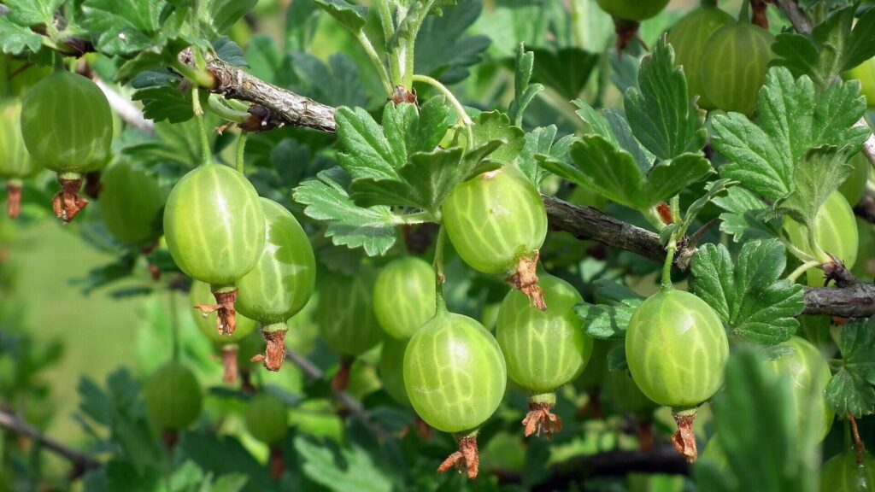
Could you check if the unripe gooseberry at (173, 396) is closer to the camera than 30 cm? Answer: No.
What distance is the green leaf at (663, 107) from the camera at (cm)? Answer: The green leaf at (663, 107) sits about 23.5 cm away.
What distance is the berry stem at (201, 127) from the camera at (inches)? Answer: Somewhere near 9.3 in.
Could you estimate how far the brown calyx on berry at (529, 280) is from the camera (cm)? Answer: Estimated at 23.3 cm.
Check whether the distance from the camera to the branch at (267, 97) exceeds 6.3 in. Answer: Yes.
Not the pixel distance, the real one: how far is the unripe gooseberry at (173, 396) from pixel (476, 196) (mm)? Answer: Around 160 mm, point to point.
